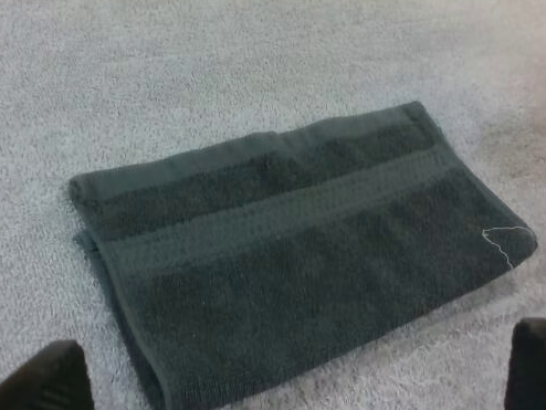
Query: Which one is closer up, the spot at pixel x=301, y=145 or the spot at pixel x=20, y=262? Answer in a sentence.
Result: The spot at pixel x=20, y=262 is in front.
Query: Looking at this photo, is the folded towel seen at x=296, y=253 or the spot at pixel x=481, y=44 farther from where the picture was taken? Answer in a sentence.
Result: The spot at pixel x=481, y=44 is the more distant one.
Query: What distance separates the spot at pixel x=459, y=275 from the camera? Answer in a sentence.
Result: That's 451 millimetres.
